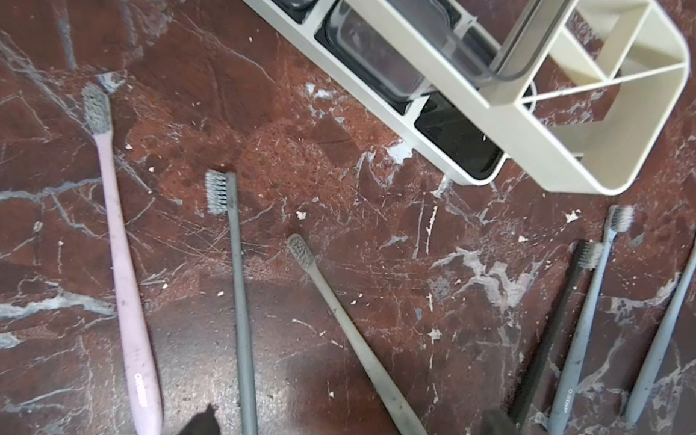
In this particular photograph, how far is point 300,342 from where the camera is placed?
0.857 ft

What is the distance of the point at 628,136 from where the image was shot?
19.5 centimetres

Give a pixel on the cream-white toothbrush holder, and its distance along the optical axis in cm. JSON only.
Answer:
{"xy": [585, 109], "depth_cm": 31.6}

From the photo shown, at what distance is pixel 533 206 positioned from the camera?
0.309 meters

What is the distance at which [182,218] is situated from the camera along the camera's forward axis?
230 mm

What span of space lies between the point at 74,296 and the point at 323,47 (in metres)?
0.185

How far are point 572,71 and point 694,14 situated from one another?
27.7 centimetres

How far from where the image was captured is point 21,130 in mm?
201

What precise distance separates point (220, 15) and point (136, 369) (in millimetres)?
189

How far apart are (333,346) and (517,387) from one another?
0.160 m

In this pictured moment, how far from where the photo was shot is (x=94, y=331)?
0.729 feet

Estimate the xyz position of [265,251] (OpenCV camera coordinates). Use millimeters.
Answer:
(-50, 19, 247)

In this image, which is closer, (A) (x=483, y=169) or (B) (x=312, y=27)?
(B) (x=312, y=27)

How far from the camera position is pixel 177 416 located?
0.242m

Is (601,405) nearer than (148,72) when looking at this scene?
No

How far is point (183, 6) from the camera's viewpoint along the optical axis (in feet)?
0.715

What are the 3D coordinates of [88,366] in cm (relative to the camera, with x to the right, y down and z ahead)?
(-14.2, 7.6, 22.3)

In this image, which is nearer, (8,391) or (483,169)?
(8,391)
